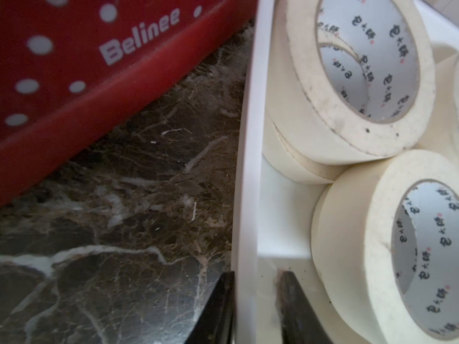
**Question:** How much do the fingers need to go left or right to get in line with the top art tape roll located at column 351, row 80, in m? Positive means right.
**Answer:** +0.084

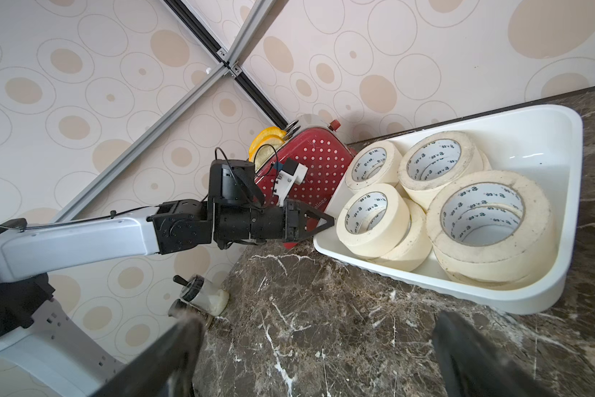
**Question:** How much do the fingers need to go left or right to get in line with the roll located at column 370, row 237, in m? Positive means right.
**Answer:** +0.069

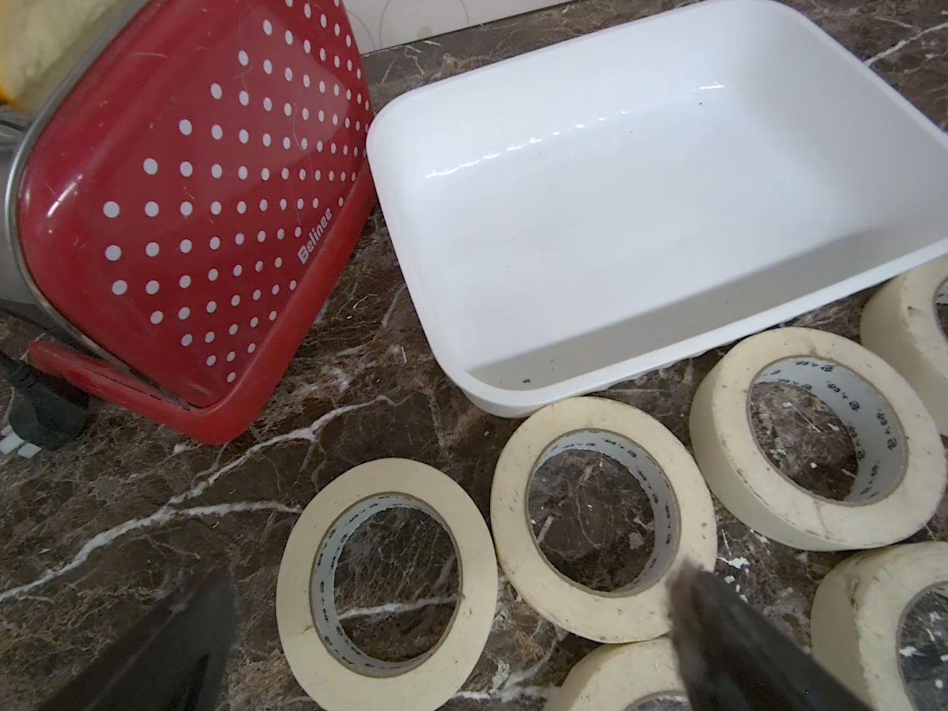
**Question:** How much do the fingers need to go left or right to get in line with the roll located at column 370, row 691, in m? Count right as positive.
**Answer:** -0.038

